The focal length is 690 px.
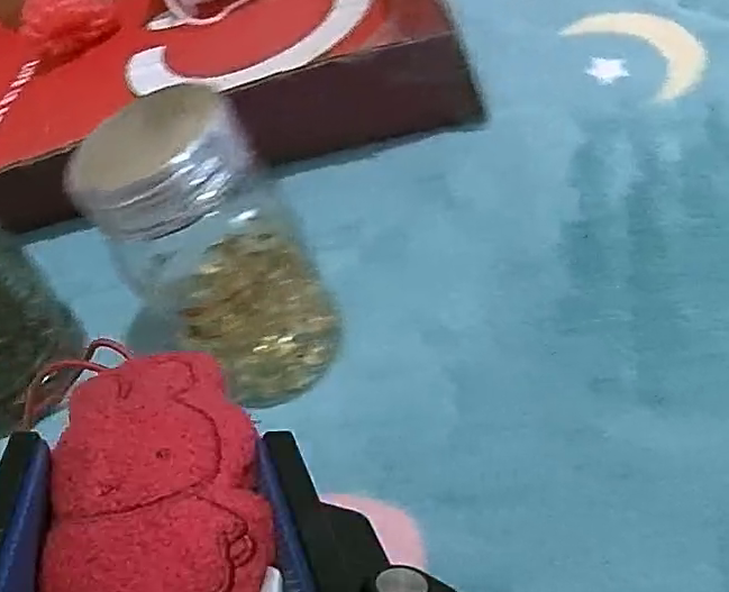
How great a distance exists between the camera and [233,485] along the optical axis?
0.108 m

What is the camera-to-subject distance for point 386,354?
18.6 centimetres

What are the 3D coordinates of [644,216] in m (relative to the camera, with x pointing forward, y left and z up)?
(0.191, -0.083, 0.022)

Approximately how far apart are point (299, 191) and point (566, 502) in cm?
14.5

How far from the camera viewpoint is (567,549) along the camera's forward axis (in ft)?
0.452

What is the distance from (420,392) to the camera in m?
0.175

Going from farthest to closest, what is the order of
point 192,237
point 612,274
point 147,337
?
point 147,337 > point 612,274 > point 192,237

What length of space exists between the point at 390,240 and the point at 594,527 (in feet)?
0.356

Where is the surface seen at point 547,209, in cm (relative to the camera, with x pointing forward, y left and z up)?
(20.4, -5.6, 2.5)

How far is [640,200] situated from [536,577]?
0.112 m

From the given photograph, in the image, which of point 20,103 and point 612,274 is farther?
point 20,103

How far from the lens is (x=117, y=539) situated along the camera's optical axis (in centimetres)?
9.5

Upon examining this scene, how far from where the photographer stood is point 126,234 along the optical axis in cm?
14.3

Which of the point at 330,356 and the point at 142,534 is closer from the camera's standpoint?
the point at 142,534

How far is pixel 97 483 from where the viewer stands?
0.333ft

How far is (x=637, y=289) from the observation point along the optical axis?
0.176 meters

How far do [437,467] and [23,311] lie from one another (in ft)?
0.418

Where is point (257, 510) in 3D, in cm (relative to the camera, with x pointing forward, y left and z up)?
(10.3, 1.5, -3.3)

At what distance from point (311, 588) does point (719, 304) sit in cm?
13.4

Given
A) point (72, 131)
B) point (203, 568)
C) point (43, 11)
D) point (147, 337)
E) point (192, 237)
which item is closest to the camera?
point (203, 568)

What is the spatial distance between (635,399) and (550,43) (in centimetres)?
16.0

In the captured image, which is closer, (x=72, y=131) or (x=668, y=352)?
(x=668, y=352)

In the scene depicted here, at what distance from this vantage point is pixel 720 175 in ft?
0.628
